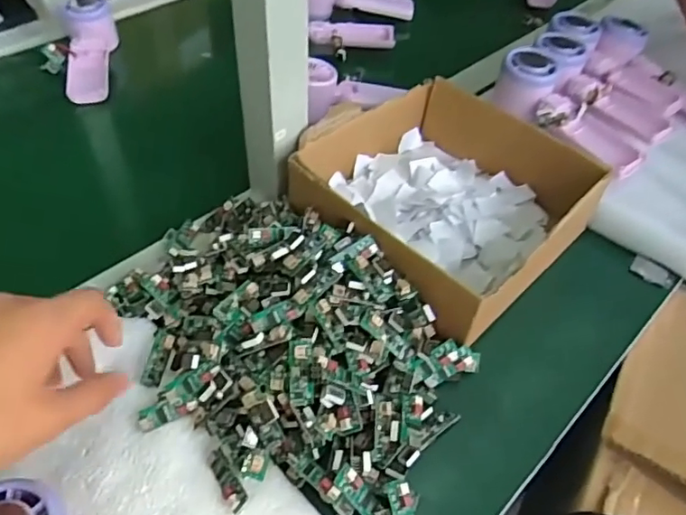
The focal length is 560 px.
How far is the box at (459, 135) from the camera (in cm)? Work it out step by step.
Opposite edges: (305, 144), (500, 315)
Actual span ≈ 22.6 cm
Apparent span = √((500 − 305)² + (315 − 144)²) = 259 px
Distance from the camera = focal length × actual span ÷ apparent span = 560 × 22.6 ÷ 259 = 48.9 cm
